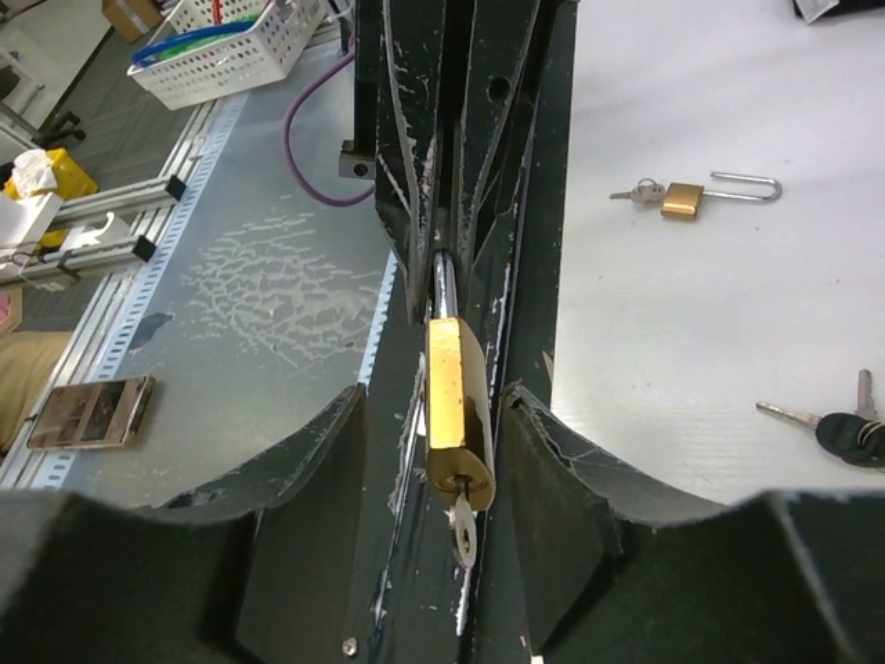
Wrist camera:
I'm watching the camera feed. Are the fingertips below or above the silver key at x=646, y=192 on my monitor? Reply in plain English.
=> The fingertips appear below the silver key at x=646, y=192 in the picture.
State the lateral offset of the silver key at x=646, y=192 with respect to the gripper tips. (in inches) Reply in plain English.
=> Roughly 6.8 in to the right.
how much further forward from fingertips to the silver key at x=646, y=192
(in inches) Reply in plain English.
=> Roughly 11.5 in.
